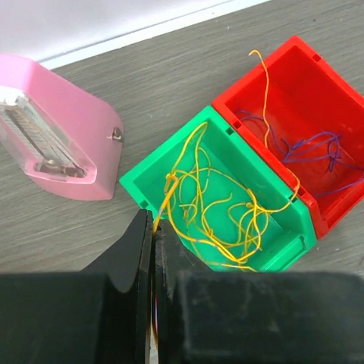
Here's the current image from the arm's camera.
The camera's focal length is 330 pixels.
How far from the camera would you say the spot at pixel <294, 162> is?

The camera is 40.2 centimetres from the spot at pixel <294, 162>.

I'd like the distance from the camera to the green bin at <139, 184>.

Looks like 32.7 centimetres.

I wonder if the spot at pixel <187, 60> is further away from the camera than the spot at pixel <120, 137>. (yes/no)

yes

